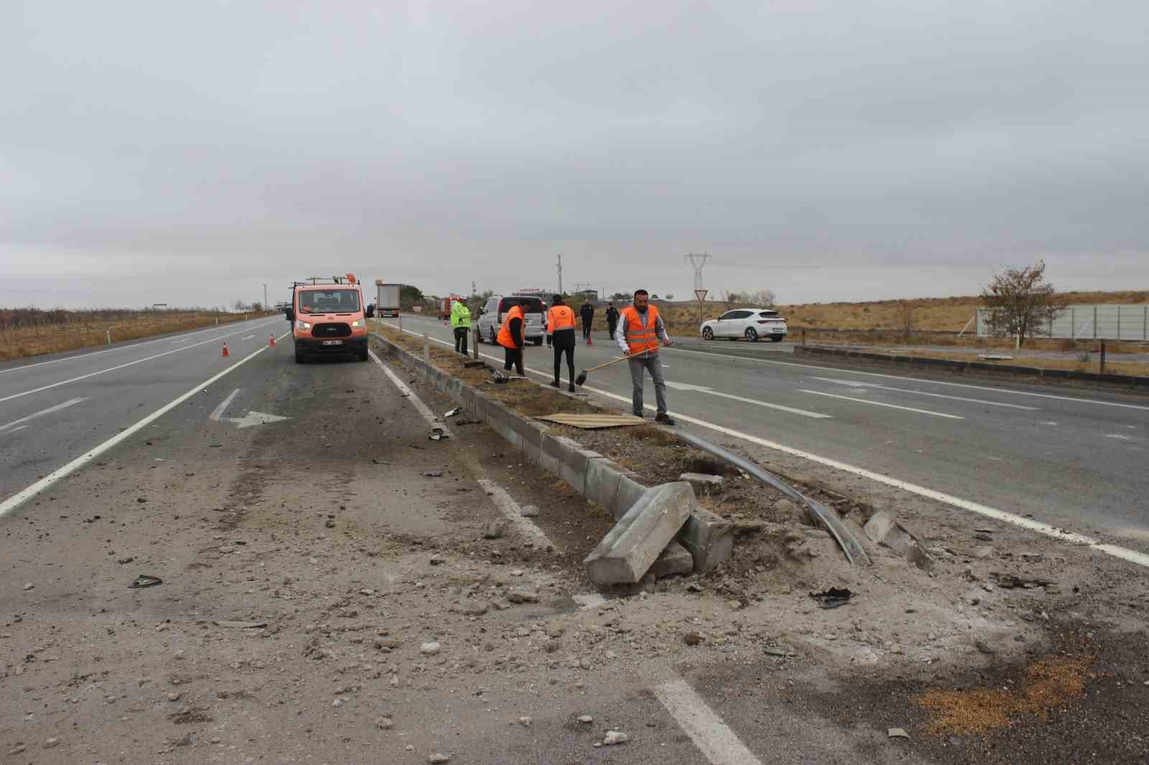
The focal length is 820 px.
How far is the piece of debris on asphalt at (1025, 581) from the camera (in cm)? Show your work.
Edge pixels: (990, 579), (1053, 583)
True span: about 35.9 cm
Span in pixels = sqrt((1053 - 990)^2 + (583 - 579)^2) = 63 px
Distance from the camera = focal length * true span / span in pixels = 820 * 35.9 / 63 = 467.3 cm
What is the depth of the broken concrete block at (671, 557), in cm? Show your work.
Edge pixels: (648, 571), (693, 571)
True span: about 26.9 cm
Span in pixels = 693 - 648 = 45 px
Distance from the camera = focal length * true span / span in pixels = 820 * 26.9 / 45 = 490.2 cm
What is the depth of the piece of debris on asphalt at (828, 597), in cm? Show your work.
Edge pixels: (817, 603), (851, 591)
True span: about 19.4 cm
Span in pixels = sqrt((851 - 817)^2 + (603 - 591)^2) = 36 px
Distance from the camera = focal length * true span / span in pixels = 820 * 19.4 / 36 = 441.9 cm
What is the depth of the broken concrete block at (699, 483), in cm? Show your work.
Edge pixels: (679, 479), (723, 482)
True span: about 34.1 cm
Span in pixels = sqrt((723 - 679)^2 + (482 - 479)^2) = 44 px
Distance from the camera = focal length * true span / span in pixels = 820 * 34.1 / 44 = 635.5 cm
